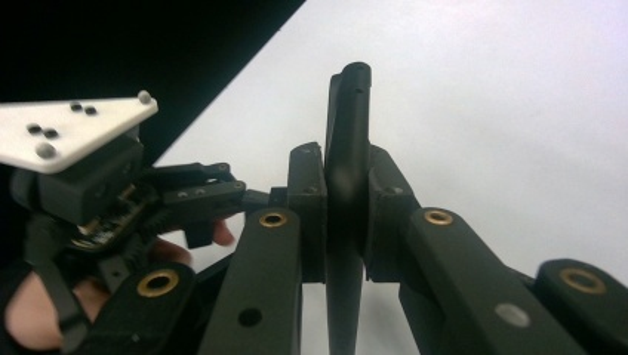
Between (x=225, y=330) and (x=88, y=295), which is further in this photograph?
(x=88, y=295)

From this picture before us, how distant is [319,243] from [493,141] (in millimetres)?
227

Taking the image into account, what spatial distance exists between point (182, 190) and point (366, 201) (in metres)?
0.14

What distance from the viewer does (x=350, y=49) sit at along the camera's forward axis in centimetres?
40.4

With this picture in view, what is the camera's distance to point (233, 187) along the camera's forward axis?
0.661 feet

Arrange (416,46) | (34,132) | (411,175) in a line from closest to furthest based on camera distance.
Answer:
(34,132), (411,175), (416,46)

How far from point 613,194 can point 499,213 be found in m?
0.06

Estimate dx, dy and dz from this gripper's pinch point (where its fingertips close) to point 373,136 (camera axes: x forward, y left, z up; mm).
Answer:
(204, -50, 46)

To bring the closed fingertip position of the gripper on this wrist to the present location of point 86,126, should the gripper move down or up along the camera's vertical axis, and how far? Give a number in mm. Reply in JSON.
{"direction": "up", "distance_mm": 31}

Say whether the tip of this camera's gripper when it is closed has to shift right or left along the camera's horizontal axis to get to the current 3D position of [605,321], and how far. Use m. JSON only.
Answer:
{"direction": "right", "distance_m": 0.036}

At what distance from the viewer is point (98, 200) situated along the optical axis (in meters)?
0.16

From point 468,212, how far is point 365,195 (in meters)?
0.18

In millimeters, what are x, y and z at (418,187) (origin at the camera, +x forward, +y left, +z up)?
(267, -87, -8)

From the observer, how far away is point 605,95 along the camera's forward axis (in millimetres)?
231

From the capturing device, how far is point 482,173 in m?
0.25

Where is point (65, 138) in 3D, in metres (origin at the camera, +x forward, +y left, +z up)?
(0.144, 0.111, 0.018)

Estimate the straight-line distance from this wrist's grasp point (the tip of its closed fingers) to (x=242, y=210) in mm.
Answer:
104

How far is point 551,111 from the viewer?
24.4cm

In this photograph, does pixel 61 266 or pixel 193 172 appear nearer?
pixel 61 266

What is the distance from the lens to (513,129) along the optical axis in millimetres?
252

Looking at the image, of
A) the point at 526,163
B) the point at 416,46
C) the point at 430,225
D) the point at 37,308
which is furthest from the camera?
the point at 416,46

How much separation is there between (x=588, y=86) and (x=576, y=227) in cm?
11.4

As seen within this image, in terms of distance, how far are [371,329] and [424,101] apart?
208mm

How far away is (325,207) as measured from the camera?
82 mm

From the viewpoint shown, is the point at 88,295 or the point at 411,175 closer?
the point at 88,295

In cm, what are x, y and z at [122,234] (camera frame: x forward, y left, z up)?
(16.4, 9.8, -2.9)

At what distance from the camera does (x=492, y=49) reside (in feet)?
0.98
